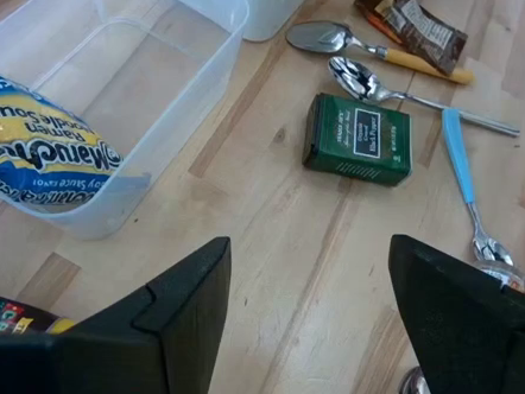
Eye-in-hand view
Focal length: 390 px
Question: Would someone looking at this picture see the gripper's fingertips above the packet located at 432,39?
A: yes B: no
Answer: B

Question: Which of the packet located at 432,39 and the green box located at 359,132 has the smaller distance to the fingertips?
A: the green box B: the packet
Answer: A

